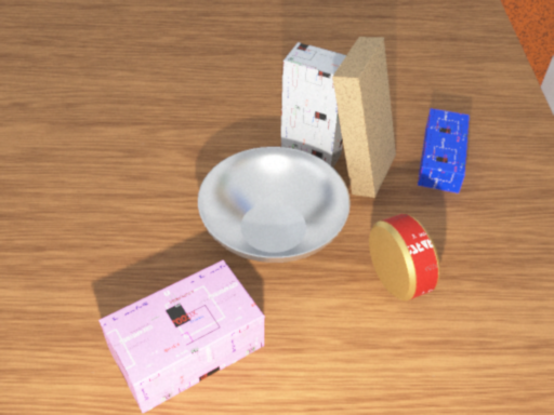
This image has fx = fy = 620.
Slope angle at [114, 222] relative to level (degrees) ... 0 degrees
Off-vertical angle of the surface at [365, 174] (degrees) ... 0 degrees
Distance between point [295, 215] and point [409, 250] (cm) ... 17 cm
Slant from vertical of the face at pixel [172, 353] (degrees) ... 90 degrees
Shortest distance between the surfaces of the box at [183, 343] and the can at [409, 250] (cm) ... 14 cm
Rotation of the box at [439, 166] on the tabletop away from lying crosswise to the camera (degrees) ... 76 degrees
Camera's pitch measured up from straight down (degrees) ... 42 degrees
